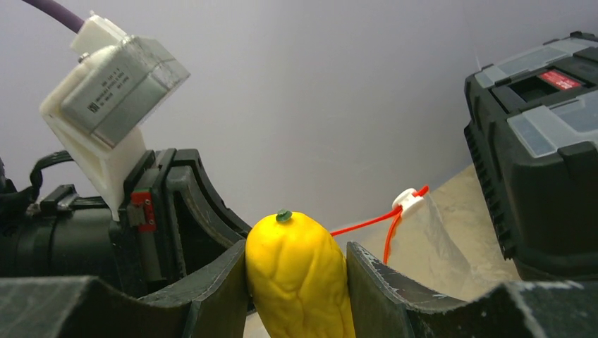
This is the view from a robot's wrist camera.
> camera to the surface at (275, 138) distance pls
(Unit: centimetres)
Around 56.6 centimetres.
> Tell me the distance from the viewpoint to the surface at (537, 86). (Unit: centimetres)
It's 40.4 centimetres away.
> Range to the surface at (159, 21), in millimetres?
The camera is 477 millimetres from the surface at (159, 21).
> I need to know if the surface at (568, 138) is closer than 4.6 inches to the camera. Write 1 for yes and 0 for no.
0
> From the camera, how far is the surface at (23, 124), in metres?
Around 0.449 metres.
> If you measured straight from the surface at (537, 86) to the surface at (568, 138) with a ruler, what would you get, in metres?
approx 0.209 metres
